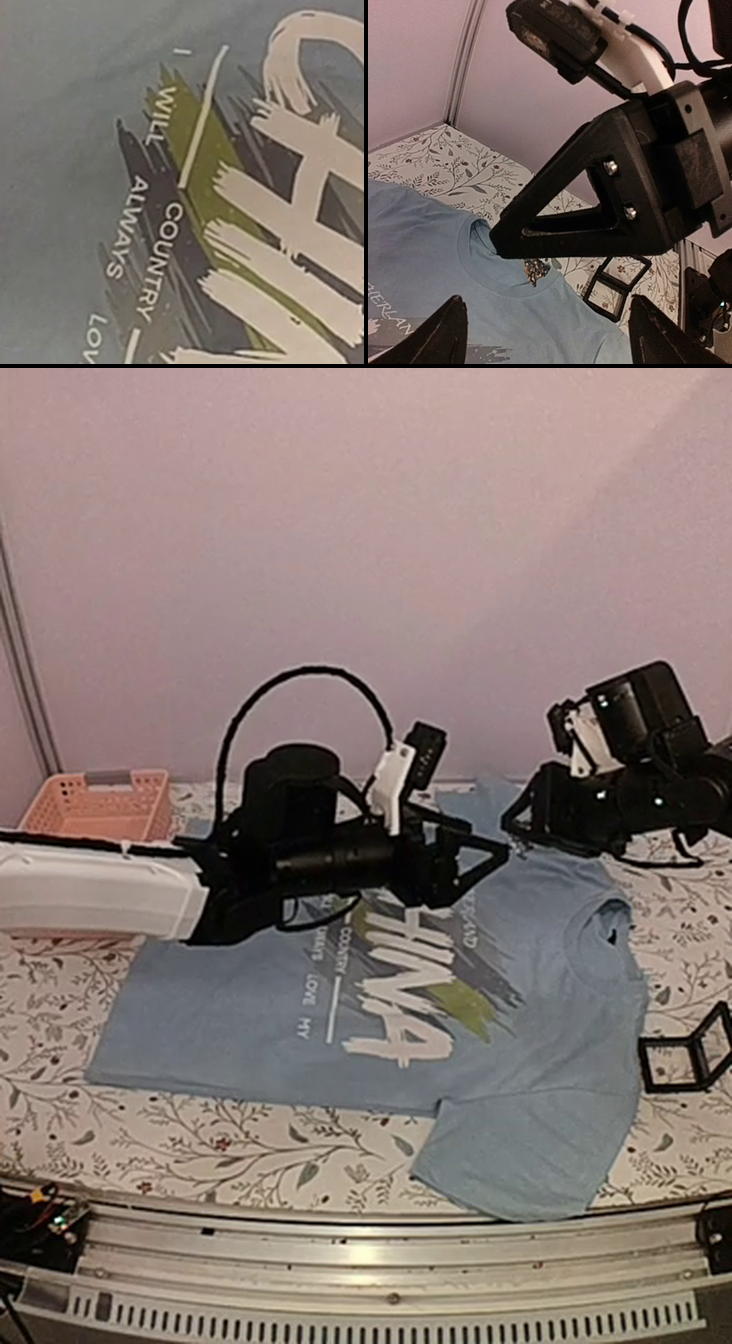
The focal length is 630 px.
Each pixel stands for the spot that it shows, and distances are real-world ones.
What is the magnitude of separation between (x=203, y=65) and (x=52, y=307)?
19.0 cm

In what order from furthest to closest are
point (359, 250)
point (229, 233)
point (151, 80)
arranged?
point (151, 80)
point (229, 233)
point (359, 250)

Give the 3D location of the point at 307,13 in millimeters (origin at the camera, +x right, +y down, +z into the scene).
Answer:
(77, -104, 377)

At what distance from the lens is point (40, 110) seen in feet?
1.567

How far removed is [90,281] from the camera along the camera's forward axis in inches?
16.10

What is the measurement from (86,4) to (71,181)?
0.477 feet

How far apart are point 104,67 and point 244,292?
0.654 feet

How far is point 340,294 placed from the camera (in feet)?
1.051

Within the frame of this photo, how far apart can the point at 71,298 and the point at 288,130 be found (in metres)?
0.180

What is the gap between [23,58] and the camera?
0.508 metres

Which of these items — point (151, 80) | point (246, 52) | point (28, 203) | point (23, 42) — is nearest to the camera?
point (246, 52)

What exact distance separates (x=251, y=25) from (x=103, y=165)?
0.137m

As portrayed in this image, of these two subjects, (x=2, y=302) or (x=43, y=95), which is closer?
(x=2, y=302)

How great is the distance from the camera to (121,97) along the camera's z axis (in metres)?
0.438

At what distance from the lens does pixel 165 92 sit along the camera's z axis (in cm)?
41.5

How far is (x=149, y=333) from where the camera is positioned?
375 mm

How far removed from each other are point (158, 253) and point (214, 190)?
5.2cm

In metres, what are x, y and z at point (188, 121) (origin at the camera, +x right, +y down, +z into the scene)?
(0.004, -0.038, 0.402)

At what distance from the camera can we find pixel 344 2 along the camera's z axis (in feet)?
1.198

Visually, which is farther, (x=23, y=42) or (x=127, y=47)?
(x=23, y=42)

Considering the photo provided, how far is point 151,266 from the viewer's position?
0.387 m

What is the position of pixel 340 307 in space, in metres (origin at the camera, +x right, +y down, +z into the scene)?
(0.082, 0.066, 0.318)

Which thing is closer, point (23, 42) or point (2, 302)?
point (2, 302)
